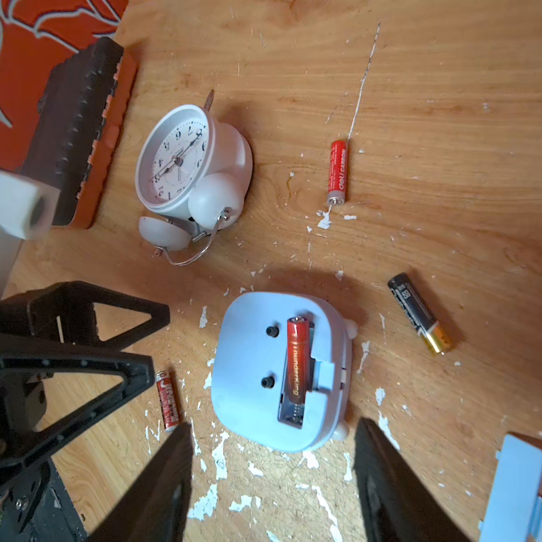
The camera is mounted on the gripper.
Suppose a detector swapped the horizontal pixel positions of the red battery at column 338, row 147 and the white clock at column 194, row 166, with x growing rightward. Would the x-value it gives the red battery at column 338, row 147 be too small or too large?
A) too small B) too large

A

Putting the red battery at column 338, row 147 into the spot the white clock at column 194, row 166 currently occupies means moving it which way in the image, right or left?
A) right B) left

B

